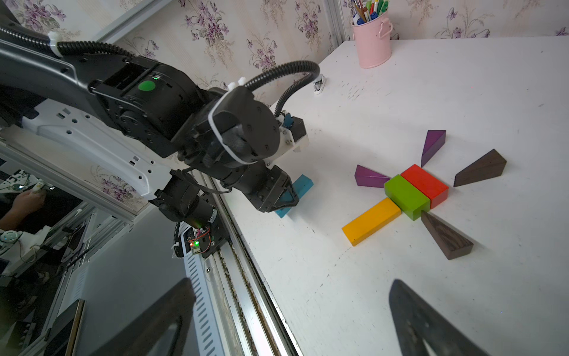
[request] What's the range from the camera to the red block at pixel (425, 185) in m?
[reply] 0.298
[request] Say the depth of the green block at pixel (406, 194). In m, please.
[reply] 0.304
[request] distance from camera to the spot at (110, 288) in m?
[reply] 0.523
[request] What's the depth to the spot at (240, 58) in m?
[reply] 0.676
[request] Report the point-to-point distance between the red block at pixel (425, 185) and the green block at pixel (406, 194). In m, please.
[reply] 0.029
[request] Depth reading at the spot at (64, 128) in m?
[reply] 0.291
